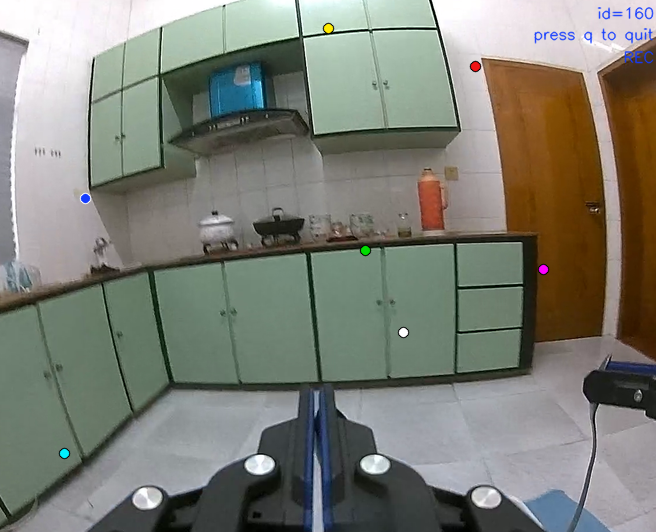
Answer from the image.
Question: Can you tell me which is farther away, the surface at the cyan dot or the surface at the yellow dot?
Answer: surface at the yellow dot

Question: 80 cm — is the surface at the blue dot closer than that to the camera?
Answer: no

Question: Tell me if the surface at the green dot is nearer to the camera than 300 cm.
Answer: yes

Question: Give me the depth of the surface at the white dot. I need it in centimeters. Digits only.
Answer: 174

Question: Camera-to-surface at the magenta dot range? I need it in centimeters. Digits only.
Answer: 214

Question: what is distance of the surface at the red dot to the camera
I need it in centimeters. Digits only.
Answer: 203

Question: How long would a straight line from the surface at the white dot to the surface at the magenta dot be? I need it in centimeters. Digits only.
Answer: 122

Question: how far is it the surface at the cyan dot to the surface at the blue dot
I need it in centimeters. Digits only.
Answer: 162

